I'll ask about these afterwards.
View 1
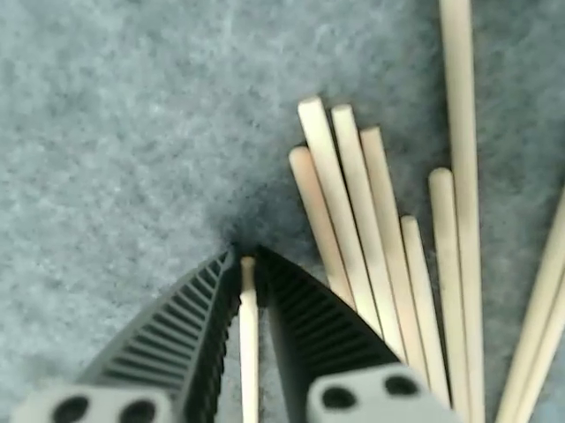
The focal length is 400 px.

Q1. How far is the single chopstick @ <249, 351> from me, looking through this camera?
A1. Estimated at 12.7 centimetres.

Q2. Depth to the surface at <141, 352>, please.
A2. Looks like 8.5 centimetres.

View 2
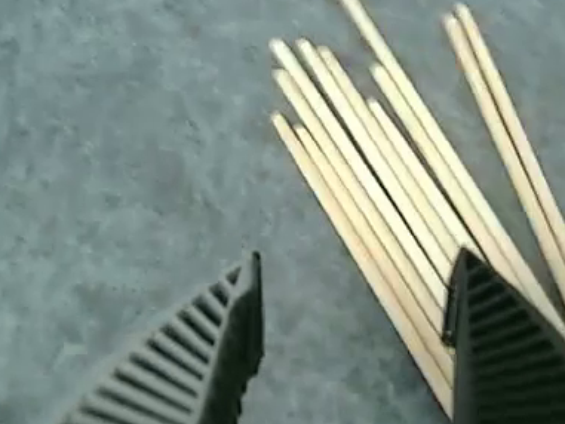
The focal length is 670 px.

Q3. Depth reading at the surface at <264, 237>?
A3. 23.3 centimetres.

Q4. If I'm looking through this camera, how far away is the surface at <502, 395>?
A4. 9.3 centimetres, roughly.

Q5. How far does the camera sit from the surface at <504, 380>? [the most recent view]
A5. It's about 9.6 centimetres away.

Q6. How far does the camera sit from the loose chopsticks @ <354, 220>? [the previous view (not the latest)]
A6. I'd say 11.1 centimetres.

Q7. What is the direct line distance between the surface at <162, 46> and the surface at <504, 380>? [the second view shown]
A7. Best guess: 19.9 centimetres.

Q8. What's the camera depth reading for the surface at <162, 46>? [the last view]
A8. Estimated at 25.7 centimetres.

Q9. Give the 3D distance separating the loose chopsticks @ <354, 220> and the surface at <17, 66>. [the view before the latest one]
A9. Best guess: 9.1 centimetres.

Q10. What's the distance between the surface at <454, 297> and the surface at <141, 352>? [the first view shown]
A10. I get 9.0 centimetres.

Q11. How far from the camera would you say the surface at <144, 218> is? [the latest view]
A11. Its depth is about 23.2 centimetres.

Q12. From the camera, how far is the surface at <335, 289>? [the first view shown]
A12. It's roughly 12.0 centimetres from the lens.

